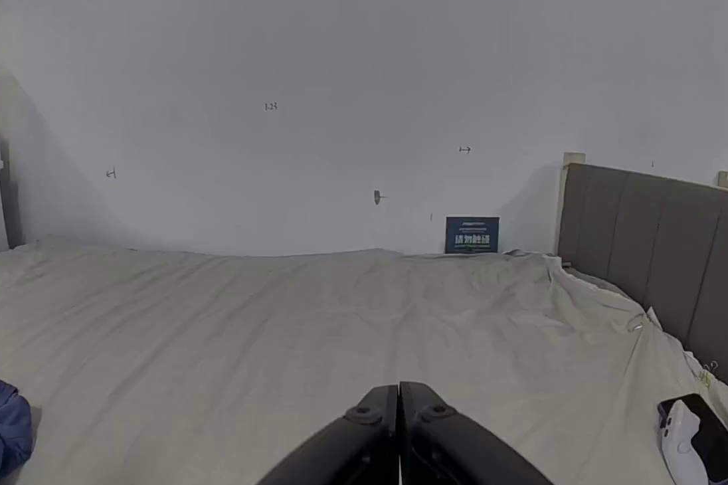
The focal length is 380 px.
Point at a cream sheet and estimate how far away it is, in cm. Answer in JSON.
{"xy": [173, 373], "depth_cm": 48.5}
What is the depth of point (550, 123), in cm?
115.9
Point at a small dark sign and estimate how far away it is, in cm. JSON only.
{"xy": [469, 235], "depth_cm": 122.1}
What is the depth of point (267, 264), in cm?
103.7
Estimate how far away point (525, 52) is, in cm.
110.3
